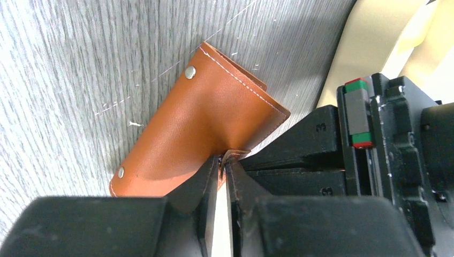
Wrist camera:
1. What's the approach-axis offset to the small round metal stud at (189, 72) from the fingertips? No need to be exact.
11 millimeters
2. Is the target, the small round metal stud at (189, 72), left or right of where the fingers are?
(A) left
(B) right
A
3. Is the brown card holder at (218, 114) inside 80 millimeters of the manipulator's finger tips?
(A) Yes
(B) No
A
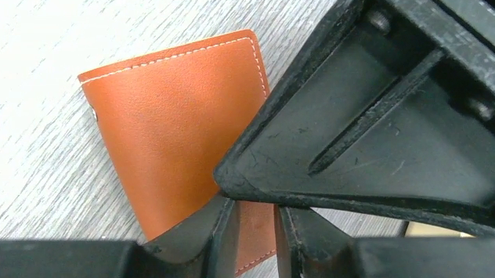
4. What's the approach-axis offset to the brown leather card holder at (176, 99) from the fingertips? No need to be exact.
17 millimeters
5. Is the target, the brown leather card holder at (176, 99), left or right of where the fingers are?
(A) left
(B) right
A
